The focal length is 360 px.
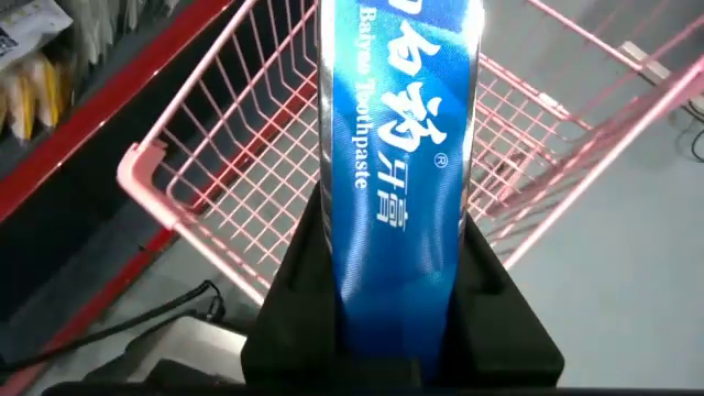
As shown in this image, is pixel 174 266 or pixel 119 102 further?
pixel 174 266

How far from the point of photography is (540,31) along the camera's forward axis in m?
1.110

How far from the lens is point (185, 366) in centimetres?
77.7

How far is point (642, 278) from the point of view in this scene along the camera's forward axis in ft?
3.147

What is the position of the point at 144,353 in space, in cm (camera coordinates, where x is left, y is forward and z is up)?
(43.2, 79.1, -33.7)

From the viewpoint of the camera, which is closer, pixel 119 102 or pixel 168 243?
pixel 119 102

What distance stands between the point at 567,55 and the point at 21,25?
1291mm

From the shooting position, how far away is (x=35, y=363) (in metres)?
0.976

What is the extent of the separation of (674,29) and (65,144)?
159.0cm

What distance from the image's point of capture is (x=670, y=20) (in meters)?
1.077

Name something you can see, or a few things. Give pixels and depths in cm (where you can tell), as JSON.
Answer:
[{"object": "blue toothpaste box", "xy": [392, 165]}, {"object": "cart", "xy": [135, 166], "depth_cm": 33.4}]

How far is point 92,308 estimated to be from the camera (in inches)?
39.48

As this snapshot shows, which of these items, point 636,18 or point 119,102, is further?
point 636,18

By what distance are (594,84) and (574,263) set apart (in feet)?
1.781

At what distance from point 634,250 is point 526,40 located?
0.682 metres

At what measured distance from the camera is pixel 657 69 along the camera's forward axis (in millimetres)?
1041

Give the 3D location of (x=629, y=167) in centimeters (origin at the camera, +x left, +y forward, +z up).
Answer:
(-80.2, 100.3, 8.7)

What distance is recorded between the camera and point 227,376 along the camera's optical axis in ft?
2.494
